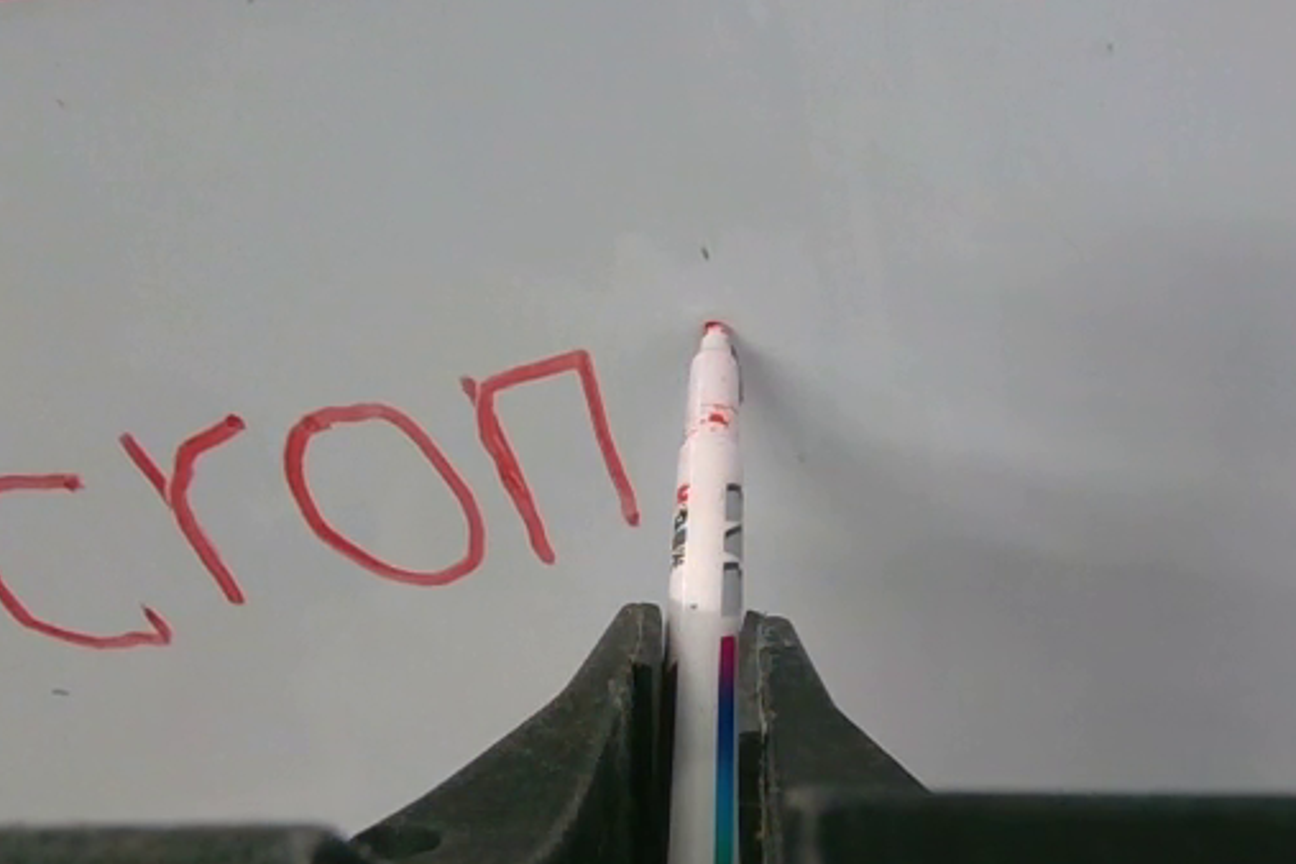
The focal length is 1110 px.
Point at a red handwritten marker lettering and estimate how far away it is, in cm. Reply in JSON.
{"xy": [359, 412], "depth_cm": 19.1}
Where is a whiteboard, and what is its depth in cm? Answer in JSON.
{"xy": [1223, 226], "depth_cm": 19.4}
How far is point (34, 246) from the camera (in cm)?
16.6
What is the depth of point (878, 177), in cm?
18.0
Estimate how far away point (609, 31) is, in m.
0.161
